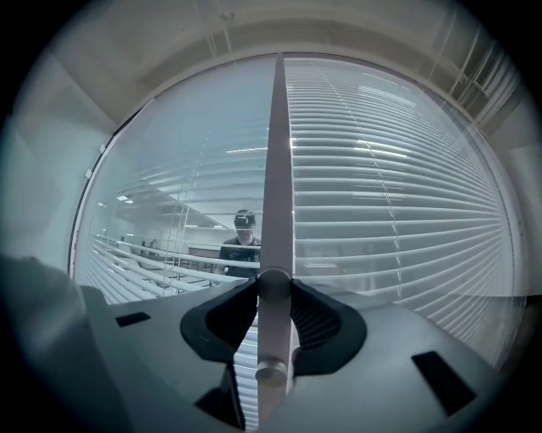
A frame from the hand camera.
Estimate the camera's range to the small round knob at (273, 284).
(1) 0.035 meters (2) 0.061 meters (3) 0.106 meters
3
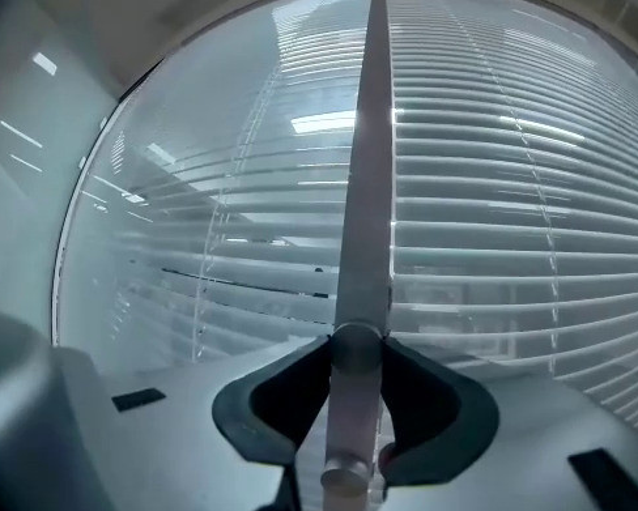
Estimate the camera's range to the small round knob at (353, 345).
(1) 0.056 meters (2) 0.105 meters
2
